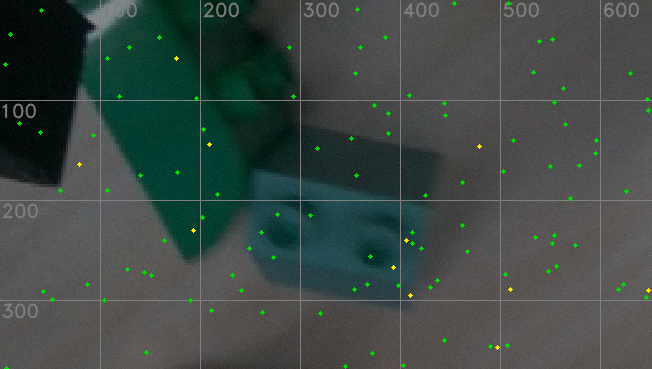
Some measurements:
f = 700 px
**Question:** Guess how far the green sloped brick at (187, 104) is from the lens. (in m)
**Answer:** 0.122

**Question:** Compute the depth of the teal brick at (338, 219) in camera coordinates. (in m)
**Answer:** 0.126

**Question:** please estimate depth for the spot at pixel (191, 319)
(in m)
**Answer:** 0.176

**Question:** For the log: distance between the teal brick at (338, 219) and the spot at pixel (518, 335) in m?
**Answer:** 0.061

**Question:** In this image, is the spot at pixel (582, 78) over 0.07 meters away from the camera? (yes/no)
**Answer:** yes

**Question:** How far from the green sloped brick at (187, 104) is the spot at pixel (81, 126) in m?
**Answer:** 0.051

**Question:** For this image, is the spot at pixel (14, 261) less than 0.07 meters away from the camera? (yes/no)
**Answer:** no

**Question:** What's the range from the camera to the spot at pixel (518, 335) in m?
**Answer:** 0.159

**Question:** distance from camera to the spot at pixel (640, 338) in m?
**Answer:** 0.153

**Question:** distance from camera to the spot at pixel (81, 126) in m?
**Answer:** 0.164

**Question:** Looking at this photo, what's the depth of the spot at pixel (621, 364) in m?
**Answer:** 0.156

